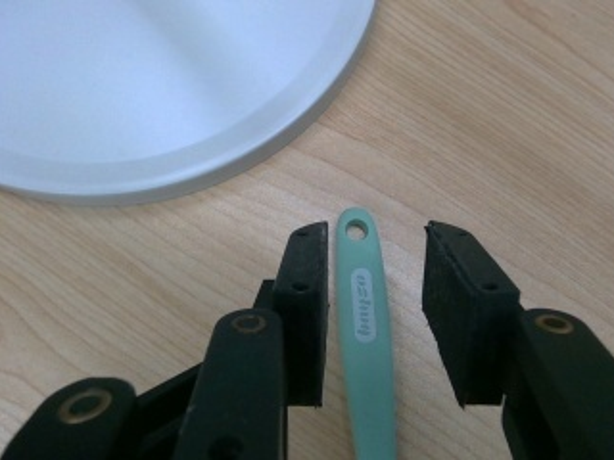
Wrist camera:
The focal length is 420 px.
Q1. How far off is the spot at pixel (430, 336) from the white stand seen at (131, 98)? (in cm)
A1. About 13.9 cm, straight-line.

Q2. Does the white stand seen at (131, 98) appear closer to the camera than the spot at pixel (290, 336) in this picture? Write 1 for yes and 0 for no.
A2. 0

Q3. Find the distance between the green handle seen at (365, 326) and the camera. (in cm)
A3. The depth is 13.7 cm.

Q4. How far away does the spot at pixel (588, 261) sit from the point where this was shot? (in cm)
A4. 14.6 cm or so.

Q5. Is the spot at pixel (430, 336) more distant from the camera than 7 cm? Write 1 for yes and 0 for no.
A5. 1

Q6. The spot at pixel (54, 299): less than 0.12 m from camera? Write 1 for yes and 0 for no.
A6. 0

